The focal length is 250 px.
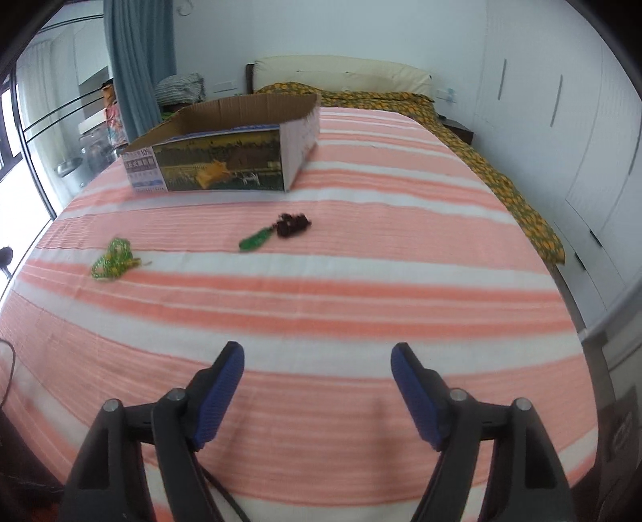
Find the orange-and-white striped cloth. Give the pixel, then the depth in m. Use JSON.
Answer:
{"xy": [361, 289], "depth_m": 0.191}

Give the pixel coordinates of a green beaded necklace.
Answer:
[112, 259]

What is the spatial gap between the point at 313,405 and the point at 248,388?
42mm

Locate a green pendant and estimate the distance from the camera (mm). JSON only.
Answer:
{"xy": [281, 229], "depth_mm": 231}

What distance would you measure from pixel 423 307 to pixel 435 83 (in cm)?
275.7

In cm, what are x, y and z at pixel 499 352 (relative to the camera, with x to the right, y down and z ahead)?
(14.4, 5.9, 14.8)

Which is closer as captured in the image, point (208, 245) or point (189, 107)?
point (208, 245)

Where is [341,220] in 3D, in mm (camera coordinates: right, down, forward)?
(25, -59, 247)

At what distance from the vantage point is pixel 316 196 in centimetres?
27.7

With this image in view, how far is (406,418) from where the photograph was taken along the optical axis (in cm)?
12.6

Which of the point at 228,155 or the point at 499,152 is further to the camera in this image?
the point at 499,152

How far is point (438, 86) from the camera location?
1726mm

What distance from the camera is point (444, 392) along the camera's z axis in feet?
0.236

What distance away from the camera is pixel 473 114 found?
1.871m

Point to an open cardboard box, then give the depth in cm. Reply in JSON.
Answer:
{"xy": [225, 161], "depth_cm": 25.7}

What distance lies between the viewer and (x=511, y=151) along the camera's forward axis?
146.2cm

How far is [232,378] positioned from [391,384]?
3.88 inches

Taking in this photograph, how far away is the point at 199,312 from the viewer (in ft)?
0.579

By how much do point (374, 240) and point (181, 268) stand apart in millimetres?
184

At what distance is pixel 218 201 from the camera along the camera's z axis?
27.8cm

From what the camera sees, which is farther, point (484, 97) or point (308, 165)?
point (484, 97)
